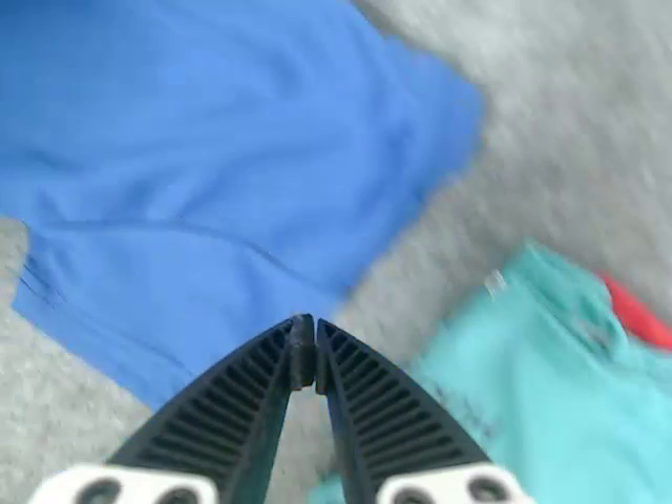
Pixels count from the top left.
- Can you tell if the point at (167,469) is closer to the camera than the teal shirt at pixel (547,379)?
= Yes
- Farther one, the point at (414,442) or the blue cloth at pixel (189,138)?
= blue cloth at pixel (189,138)
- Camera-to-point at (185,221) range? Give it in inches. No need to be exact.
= 9
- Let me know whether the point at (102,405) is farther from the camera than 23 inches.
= No
